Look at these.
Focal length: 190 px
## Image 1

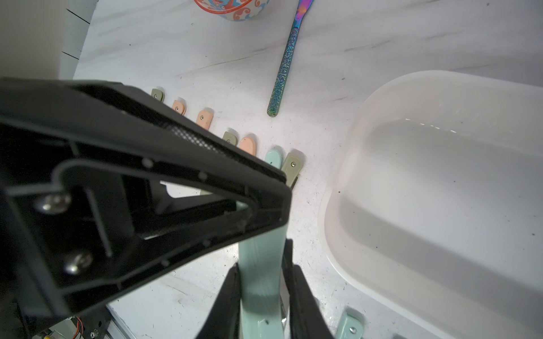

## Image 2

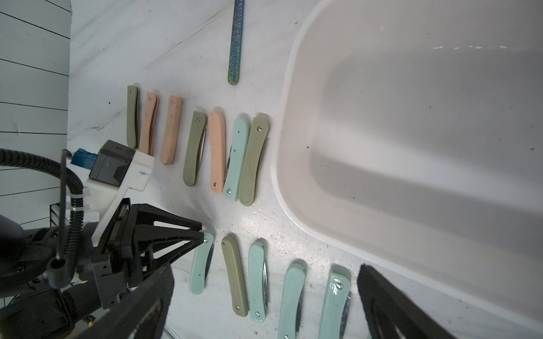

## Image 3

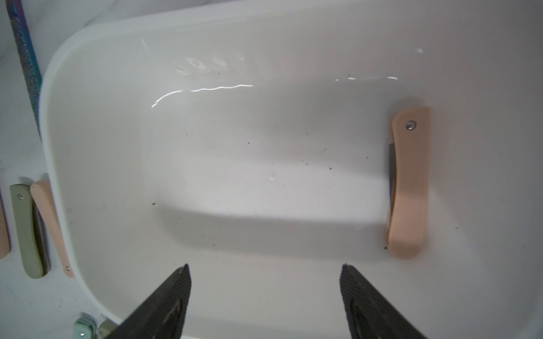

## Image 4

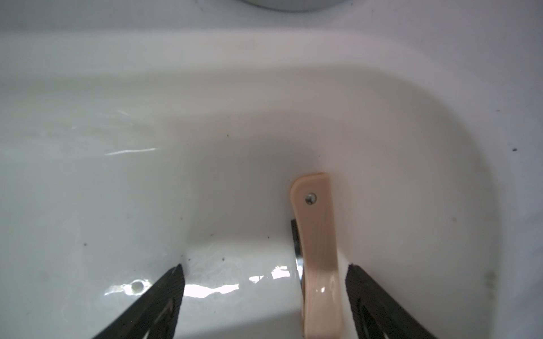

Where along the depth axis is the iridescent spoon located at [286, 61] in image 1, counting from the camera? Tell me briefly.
Somewhere near 243 mm.
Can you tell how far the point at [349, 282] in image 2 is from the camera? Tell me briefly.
The depth is 193 mm.
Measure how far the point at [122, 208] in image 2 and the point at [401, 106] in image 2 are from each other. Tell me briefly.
approx 314 mm
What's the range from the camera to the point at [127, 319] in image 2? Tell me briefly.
I'd say 66 mm.
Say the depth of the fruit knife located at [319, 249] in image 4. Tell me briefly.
It's roughly 98 mm from the lens.
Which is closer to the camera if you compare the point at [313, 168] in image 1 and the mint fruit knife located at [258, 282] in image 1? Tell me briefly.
The mint fruit knife located at [258, 282] in image 1, it seems.
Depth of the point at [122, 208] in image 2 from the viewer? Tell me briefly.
Roughly 230 mm.
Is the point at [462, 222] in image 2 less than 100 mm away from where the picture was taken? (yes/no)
no
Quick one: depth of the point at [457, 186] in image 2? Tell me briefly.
Approximately 154 mm.
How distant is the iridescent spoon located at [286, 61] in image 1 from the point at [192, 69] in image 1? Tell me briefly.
approx 155 mm
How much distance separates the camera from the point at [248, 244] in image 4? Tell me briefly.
Maybe 105 mm.
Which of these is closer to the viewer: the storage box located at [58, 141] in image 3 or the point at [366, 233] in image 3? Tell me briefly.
It's the storage box located at [58, 141] in image 3.
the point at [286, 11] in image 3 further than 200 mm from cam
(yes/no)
no
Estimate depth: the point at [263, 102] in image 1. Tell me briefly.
I'd say 257 mm.
